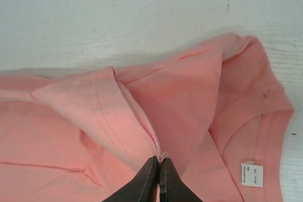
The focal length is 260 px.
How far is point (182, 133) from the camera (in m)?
0.254
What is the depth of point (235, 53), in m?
0.272
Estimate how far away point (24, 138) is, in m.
0.417
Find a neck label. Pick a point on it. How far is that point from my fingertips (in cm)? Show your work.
Where the fingertips would meet: pixel (159, 164), depth ≈ 14.9 cm
Neck label: pixel (251, 174), depth ≈ 28.1 cm
Forward = object depth − fingertip depth = 28.1 − 14.9 = 13.2 cm
Right of the fingertips ≈ 9.4 cm
Down from the fingertips ≈ 2.6 cm
Distance = √(forward² + right² + down²) = √(13.2² + 9.4² + 2.6²) = 16.4 cm
